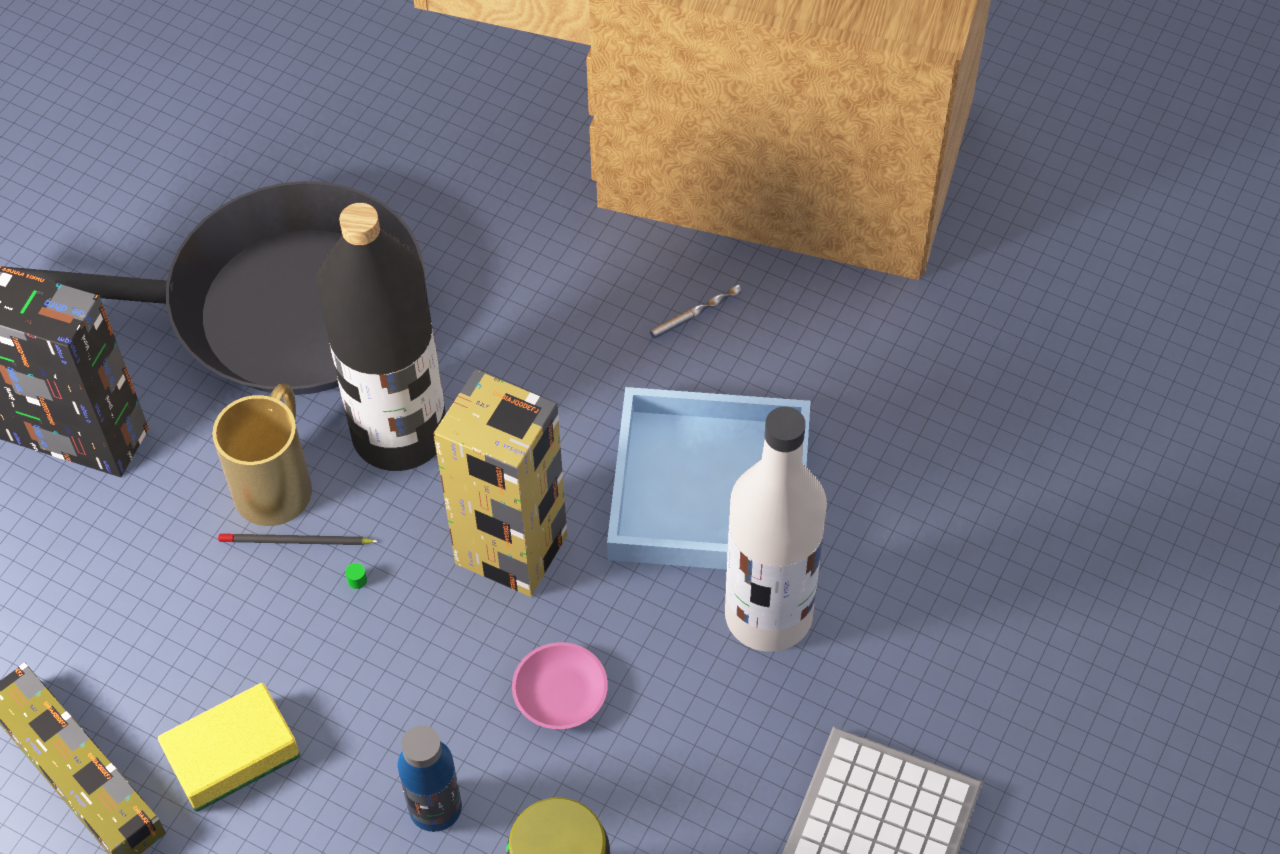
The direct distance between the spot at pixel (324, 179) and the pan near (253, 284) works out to 0.5ft.
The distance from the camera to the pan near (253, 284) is 6.7ft.
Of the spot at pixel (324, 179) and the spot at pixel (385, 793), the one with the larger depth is the spot at pixel (324, 179).
